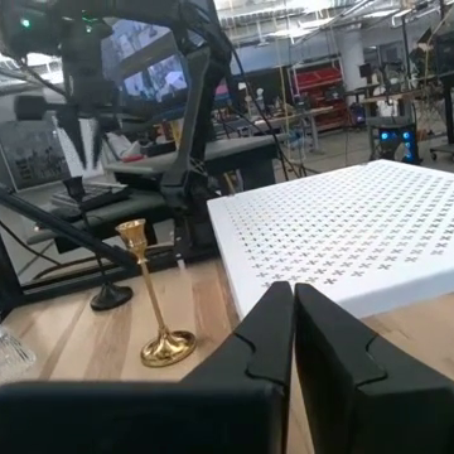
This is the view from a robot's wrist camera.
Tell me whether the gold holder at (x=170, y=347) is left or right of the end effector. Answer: left
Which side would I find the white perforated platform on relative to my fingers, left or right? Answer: right
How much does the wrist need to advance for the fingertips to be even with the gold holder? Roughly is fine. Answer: ~302 millimeters
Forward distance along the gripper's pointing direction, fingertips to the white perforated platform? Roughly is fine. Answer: ~162 millimeters
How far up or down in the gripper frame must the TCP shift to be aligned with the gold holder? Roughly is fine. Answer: 239 millimeters down
